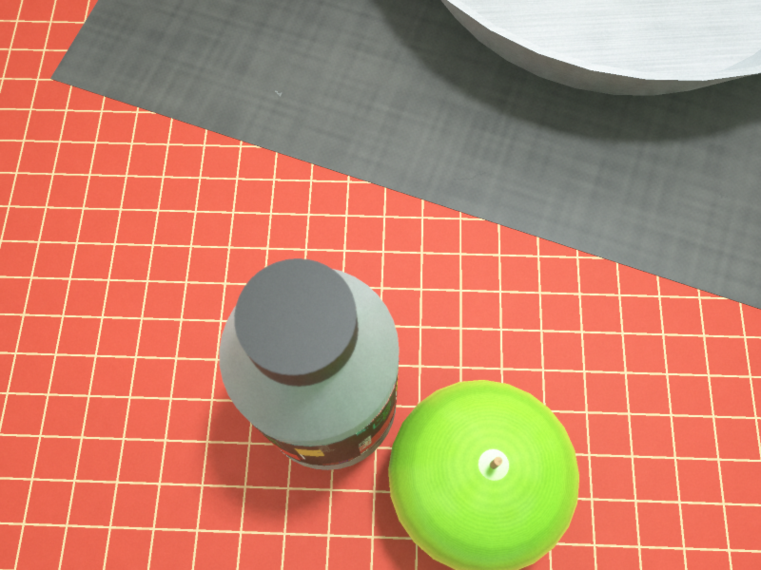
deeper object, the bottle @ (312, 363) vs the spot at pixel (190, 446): the spot at pixel (190, 446)
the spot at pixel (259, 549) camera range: 27 centimetres
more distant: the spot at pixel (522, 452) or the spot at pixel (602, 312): the spot at pixel (602, 312)
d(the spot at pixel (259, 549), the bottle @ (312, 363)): 12 centimetres
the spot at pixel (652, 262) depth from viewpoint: 30 centimetres
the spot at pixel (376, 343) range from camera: 20 centimetres
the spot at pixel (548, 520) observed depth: 22 centimetres
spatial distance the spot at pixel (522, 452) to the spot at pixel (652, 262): 12 centimetres
